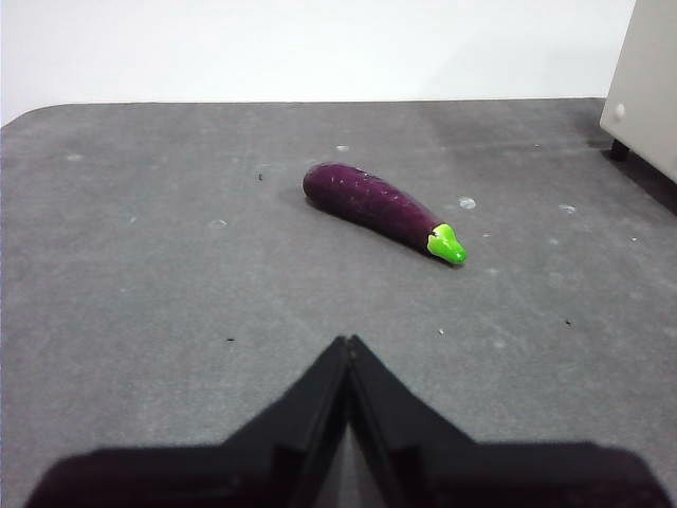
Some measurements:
What distance lies between the purple eggplant at pixel [382, 209] and the tips of the gripper in cm? Leave out the unit.
=> 28.0
